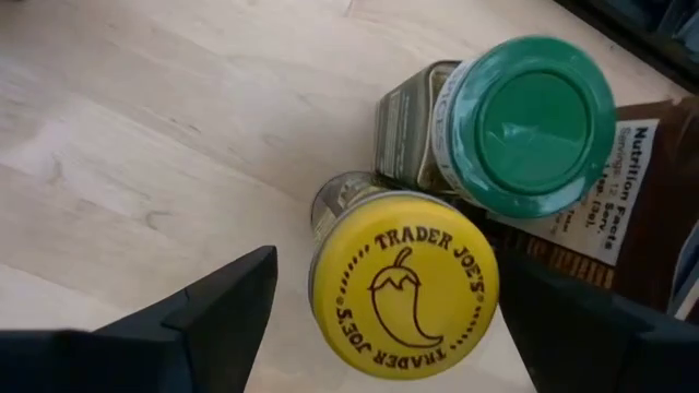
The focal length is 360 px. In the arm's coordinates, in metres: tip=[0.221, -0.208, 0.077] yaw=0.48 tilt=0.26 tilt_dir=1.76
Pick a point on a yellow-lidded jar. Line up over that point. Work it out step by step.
Yellow-lidded jar: pixel (404, 283)
Where the gripper would land: (386, 258)
Error right in the picture: about 0.001 m
Error up in the picture: about 0.000 m
Picture right, in the arm's axes = (cos(yaw), sin(yaw)) = (cos(0.48), sin(0.48)) = (0.887, 0.462)
Picture up, in the arm's axes = (-sin(yaw), cos(yaw)) = (-0.462, 0.887)
Move = error right * picture right + error up * picture up = 0.001 * (0.887, 0.462) + 0.000 * (-0.462, 0.887) = (0.001, 0.000) m
Target = tip + move = (0.221, -0.208) + (0.001, 0.000) = (0.222, -0.208) m
Distance to move = sqrt(0.001^2 + 0.000^2) = 0.001 m
Lined up before the move (within 0.02 m)? 0.001 < 0.02, so yes
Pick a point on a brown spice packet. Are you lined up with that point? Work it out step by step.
Brown spice packet: pixel (644, 207)
Where the gripper would land: (386, 258)
Error right in the picture: about 0.062 m
Error up in the picture: about 0.019 m
Picture right, in the arm's axes = (cos(yaw), sin(yaw)) = (cos(0.48), sin(0.48)) = (0.887, 0.462)
Picture up, in the arm's axes = (-sin(yaw), cos(yaw)) = (-0.462, 0.887)
Move = error right * picture right + error up * picture up = 0.062 * (0.887, 0.462) + 0.019 * (-0.462, 0.887) = (0.046, 0.045) m
Target = tip + move = (0.221, -0.208) + (0.046, 0.045) = (0.267, -0.163) m
Distance to move = sqrt(0.046^2 + 0.045^2) = 0.064 m
Lined up (within 0.02 m)? 0.064 >= 0.02, so no
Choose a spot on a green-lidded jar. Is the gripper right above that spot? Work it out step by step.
Green-lidded jar: pixel (532, 118)
Where the gripper would land: (386, 258)
Error right in the picture: about 0.032 m
Error up in the picture: about 0.041 m
Picture right, in the arm's axes = (cos(yaw), sin(yaw)) = (cos(0.48), sin(0.48)) = (0.887, 0.462)
Picture up, in the arm's axes = (-sin(yaw), cos(yaw)) = (-0.462, 0.887)
Move = error right * picture right + error up * picture up = 0.032 * (0.887, 0.462) + 0.041 * (-0.462, 0.887) = (0.009, 0.051) m
Target = tip + move = (0.221, -0.208) + (0.009, 0.051) = (0.230, -0.157) m
Distance to move = sqrt(0.009^2 + 0.051^2) = 0.052 m
Lined up (within 0.02 m)? 0.052 >= 0.02, so no
